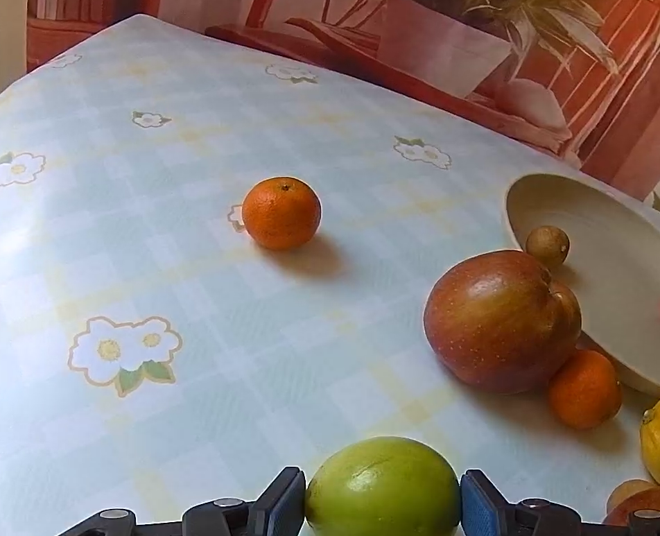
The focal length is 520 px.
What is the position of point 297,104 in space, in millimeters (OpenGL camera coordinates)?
(-26, 124, -381)

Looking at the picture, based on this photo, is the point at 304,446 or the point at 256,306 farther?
the point at 256,306

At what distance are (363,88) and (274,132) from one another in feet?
0.443

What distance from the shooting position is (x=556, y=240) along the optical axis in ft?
0.947

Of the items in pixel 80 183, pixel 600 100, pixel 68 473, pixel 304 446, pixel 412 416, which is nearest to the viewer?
pixel 68 473

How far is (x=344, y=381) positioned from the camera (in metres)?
0.215

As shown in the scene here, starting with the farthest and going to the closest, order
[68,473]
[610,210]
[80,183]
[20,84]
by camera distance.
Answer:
[610,210] → [20,84] → [80,183] → [68,473]

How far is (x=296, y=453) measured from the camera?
7.33 inches

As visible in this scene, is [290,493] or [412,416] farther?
[412,416]

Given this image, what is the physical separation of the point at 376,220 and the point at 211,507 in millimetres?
224

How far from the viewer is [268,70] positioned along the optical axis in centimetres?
41.5

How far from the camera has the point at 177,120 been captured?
1.074 ft

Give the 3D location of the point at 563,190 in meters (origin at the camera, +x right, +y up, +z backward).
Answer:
(0.172, 0.063, -0.360)

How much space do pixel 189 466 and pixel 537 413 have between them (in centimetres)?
16.2

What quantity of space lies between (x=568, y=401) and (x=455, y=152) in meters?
0.236

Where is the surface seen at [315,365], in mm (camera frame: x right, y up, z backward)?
(-6, -41, -217)

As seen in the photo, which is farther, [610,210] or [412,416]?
[610,210]

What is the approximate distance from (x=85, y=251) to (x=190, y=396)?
9.4cm

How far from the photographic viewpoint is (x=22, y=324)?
0.193 m

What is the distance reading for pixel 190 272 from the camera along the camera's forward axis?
236 mm

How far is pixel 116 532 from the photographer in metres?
0.081

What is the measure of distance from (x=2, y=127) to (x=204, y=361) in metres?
0.229

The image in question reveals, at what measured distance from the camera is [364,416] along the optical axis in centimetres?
20.5
